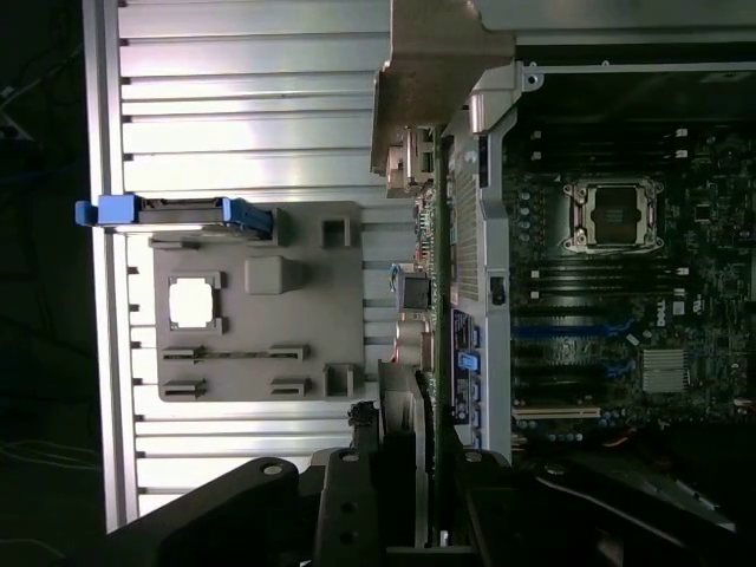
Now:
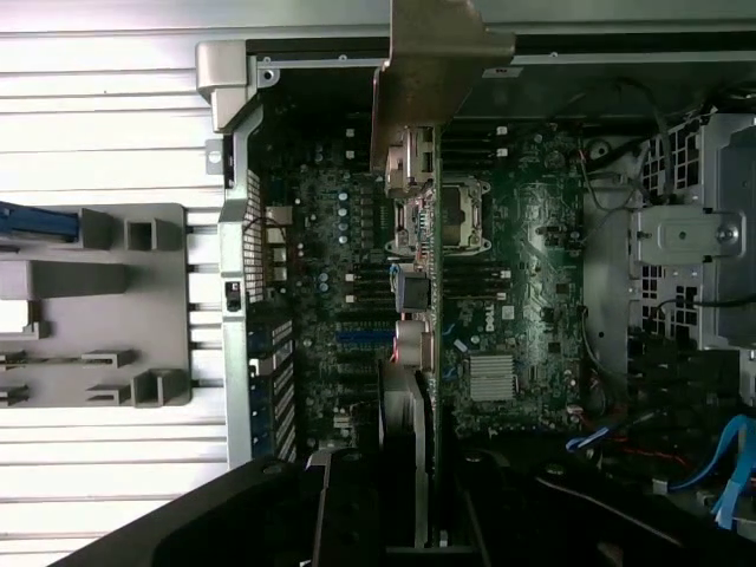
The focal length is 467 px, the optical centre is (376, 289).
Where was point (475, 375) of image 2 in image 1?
[648, 368]
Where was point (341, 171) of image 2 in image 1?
[523, 172]
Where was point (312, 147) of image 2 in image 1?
hidden
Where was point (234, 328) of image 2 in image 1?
[497, 321]
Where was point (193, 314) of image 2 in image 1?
[367, 310]
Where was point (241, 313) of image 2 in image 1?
[504, 307]
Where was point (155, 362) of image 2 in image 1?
[329, 356]
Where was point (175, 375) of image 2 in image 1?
[356, 369]
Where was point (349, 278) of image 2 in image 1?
[534, 274]
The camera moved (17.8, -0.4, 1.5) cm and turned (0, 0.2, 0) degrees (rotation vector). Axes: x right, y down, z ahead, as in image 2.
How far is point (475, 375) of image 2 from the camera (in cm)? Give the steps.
Match in image 1: (648, 368)
Lens distortion: small
With the camera's turn undone = (648, 368) rotated by (0, -0.2, 0) degrees = (646, 368)
Parallax in x = 646 - 475 = 171 px
Pixels from centre = 646 - 376 = 270 px
Depth = (focal length × move right - pixels from centre × move ahead) / parallax = (467 × 17.8 - 270 × 1.5) / 171 = (8312.6 - 405) / 171 = 7907.6 / 171 = 46.2 cm
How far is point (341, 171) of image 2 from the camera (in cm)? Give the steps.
Match in image 1: (523, 172)
Lens distortion: small
With the camera's turn undone = (523, 172) rotated by (0, -0.2, 0) degrees = (521, 172)
Parallax in x = 521 - 341 = 180 px
Pixels from centre = 521 - 376 = 145 px
Depth = (focal length × move right - pixels from centre × move ahead) / parallax = (467 × 17.8 - 145 × 1.5) / 180 = (8312.6 - 217.5) / 180 = 8095.1 / 180 = 45.0 cm
